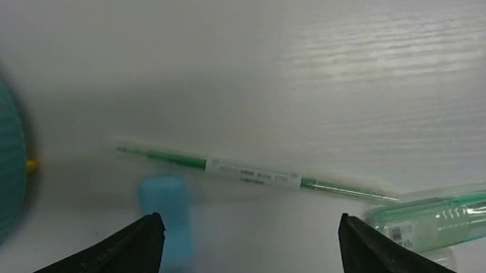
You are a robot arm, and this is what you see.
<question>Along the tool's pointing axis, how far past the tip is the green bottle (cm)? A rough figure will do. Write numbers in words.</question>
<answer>Three centimetres.</answer>
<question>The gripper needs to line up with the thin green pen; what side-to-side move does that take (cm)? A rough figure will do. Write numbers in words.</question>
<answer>One centimetre left.</answer>
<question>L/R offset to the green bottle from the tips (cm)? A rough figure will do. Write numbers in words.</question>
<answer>Ten centimetres right.</answer>
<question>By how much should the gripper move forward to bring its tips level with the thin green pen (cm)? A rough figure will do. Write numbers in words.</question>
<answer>Five centimetres.</answer>
